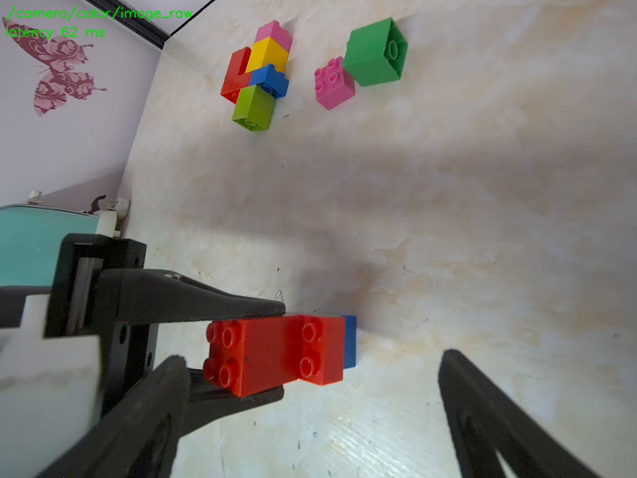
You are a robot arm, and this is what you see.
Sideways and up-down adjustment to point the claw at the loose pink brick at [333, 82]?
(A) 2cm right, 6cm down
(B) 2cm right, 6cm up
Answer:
(B)
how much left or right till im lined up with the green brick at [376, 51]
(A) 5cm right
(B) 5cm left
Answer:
(A)
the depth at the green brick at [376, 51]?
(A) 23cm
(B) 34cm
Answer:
(A)
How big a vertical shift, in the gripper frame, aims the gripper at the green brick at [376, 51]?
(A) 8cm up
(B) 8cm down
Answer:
(A)
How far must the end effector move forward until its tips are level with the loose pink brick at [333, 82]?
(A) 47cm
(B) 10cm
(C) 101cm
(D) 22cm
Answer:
(D)
